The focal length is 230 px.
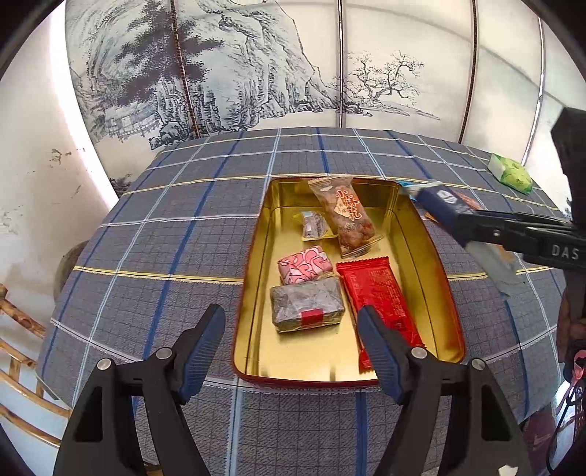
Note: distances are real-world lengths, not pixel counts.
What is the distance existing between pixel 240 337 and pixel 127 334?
0.513 ft

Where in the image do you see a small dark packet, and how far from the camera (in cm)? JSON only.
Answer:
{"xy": [313, 225], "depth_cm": 25.6}

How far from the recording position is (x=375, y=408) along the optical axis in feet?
0.467

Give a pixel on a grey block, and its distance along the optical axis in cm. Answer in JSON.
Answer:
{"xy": [306, 305], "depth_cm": 18.2}

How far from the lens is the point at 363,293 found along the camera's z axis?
0.201m

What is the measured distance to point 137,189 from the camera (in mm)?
407

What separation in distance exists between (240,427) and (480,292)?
0.960ft

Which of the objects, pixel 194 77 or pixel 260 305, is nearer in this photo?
pixel 260 305

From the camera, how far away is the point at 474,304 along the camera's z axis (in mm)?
192

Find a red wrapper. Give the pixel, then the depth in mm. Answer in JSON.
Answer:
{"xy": [377, 297], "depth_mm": 198}

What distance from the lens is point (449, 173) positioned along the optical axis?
1.274ft

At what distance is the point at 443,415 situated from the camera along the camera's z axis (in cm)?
12.4

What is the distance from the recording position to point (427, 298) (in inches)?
7.72

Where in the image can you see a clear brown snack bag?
(344, 214)

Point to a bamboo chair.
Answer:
(14, 351)

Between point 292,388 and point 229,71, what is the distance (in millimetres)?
762

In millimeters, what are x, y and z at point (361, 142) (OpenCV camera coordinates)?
(167, -258, 481)

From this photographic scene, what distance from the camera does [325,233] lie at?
256mm

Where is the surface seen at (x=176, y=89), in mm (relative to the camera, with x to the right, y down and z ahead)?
(-367, -511, 516)

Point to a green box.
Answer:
(511, 174)

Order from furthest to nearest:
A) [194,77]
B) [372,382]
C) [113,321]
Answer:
[194,77], [113,321], [372,382]

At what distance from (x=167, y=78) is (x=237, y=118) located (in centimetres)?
28.6

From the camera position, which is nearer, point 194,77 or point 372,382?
point 372,382
